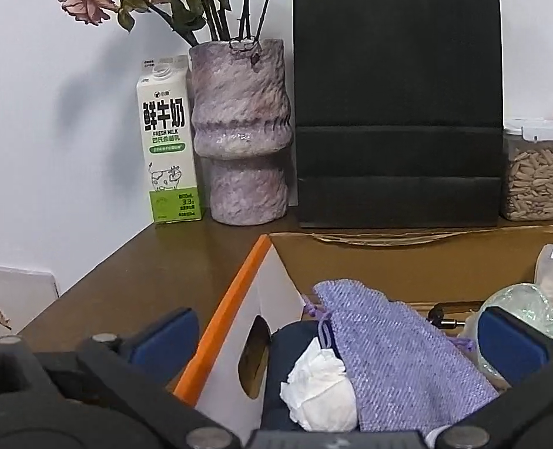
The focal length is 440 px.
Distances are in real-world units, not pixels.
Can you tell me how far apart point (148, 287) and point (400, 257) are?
0.258 meters

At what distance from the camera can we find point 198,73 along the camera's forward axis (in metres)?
0.535

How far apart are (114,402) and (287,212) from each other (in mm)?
548

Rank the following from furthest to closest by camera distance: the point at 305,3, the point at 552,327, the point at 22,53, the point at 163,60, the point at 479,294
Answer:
the point at 22,53
the point at 163,60
the point at 305,3
the point at 479,294
the point at 552,327

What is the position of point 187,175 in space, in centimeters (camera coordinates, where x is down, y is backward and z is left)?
(-6.8, -61.1, 12.6)

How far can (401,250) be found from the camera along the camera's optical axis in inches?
13.17

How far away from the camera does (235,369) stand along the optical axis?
0.733 feet

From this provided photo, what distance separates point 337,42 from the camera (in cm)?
49.2

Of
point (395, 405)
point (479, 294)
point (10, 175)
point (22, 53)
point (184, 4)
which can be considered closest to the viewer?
point (395, 405)

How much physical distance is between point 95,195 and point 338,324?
681 mm

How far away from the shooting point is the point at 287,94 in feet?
1.904

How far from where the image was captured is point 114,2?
1.502 ft

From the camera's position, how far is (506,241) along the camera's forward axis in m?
0.313

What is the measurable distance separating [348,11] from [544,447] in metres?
0.518

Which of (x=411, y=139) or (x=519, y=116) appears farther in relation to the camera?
(x=519, y=116)

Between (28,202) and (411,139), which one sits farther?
(28,202)

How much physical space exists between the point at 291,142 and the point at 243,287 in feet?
1.122

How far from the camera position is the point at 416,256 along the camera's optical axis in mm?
333

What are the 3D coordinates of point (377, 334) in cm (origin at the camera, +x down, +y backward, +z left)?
(5.8, -22.0, -5.2)

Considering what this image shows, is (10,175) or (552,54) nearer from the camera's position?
(552,54)

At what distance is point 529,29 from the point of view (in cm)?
51.1

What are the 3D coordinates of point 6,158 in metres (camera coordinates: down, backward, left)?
(-0.131, -0.809, 0.589)

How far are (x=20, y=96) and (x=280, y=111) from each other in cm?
57.5
